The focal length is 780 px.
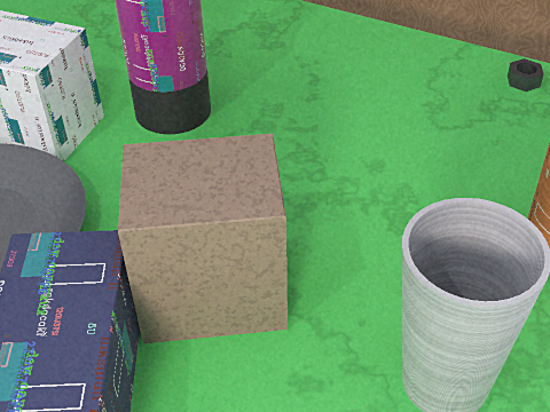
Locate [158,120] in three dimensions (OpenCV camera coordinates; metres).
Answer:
(-0.088, -0.065, 0.597)

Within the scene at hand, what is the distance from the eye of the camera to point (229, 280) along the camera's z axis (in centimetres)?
43.2

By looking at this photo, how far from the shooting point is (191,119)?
1.976 ft

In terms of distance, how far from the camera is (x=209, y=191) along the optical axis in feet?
1.366

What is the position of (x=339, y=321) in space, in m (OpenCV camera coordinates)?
(0.039, 0.070, 0.473)

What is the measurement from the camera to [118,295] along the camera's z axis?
409 millimetres

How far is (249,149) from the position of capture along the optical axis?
441 millimetres

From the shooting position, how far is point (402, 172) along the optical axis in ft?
1.867

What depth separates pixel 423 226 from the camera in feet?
1.264

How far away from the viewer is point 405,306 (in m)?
0.384

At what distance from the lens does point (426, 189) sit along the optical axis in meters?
0.555
